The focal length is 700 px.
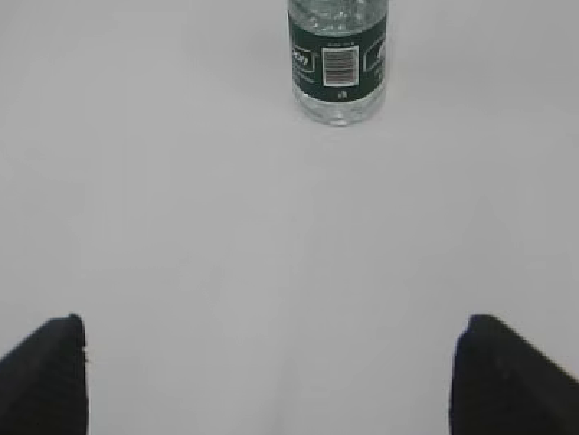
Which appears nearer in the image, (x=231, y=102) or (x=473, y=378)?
(x=473, y=378)

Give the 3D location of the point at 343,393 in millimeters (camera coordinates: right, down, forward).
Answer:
(27, 87, 353)

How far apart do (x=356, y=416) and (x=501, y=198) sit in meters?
0.157

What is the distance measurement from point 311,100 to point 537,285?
17.1 centimetres

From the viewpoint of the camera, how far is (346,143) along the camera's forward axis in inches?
17.67

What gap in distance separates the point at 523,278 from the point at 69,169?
28.2 cm

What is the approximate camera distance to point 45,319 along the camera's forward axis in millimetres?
389

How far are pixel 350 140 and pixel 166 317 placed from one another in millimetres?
162

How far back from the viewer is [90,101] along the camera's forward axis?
0.486 m

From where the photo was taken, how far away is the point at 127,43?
20.43 inches

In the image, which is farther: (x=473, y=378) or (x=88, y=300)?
(x=88, y=300)

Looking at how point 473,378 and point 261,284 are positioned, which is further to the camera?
point 261,284

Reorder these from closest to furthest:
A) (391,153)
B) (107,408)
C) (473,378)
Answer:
(473,378) → (107,408) → (391,153)

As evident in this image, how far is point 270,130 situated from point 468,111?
129mm

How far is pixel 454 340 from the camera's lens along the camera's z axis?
36.6 centimetres

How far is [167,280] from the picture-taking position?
398 millimetres

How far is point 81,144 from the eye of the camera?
0.463 m

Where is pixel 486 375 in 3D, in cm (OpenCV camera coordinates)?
(2.9, 2.3, 10.5)

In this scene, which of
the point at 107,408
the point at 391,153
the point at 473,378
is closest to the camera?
the point at 473,378

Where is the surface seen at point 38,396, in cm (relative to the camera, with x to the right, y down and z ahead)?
(-3.4, 2.4, 9.6)

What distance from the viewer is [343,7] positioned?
0.380 meters

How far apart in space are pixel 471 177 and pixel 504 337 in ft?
1.088

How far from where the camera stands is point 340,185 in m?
0.429
